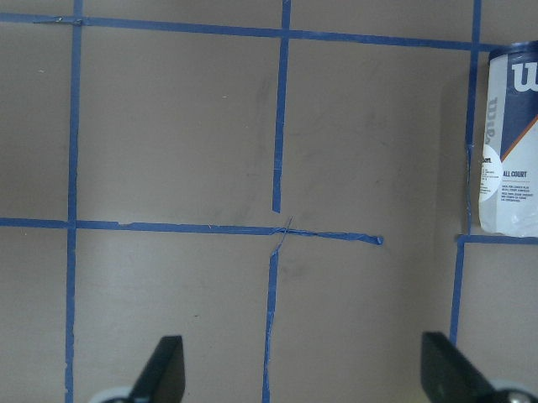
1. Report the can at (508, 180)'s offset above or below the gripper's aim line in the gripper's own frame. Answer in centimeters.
Up: 5.1 centimeters.
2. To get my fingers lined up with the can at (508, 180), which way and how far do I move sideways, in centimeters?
Right: 25.3 centimeters.
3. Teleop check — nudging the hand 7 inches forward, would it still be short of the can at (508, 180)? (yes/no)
Yes.
